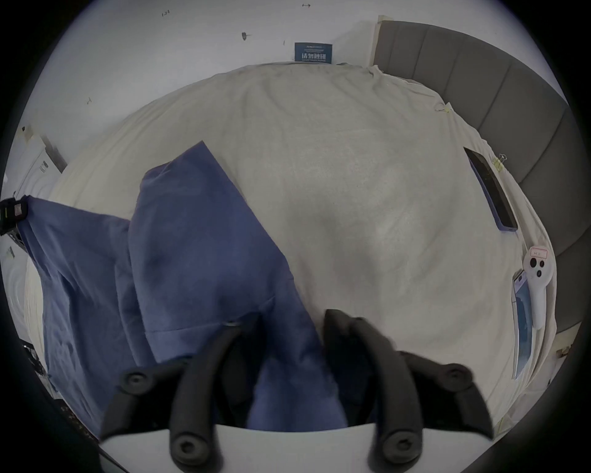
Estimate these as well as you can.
The point at (291, 241) has a depth from the camera of 12.5 centimeters.
In camera coordinates, the point at (162, 205) has a depth of 13.9 centimeters.
The Euclidean distance from the point at (317, 322) to the point at (162, 205) measures 17.3 centimeters.
A string stretched from the point at (291, 241) to the point at (355, 252) would measure 4.6 centimeters.
From the camera's viewpoint, the farther of the point at (301, 174) and the point at (355, 252) is the point at (301, 174).
